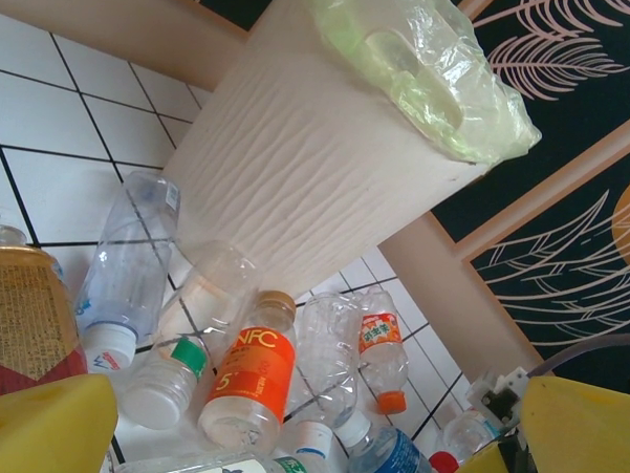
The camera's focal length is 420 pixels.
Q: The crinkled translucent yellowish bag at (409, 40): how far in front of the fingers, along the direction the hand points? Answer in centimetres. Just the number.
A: 21.7
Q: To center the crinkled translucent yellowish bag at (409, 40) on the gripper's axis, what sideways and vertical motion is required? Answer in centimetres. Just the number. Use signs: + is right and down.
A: (5.7, -7.2)
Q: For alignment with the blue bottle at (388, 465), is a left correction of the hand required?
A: no
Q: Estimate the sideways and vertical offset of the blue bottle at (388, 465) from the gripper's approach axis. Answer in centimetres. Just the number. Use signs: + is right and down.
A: (6.4, 26.1)
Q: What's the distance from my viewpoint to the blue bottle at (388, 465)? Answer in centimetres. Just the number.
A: 36.1
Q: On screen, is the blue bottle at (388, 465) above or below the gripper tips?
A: below
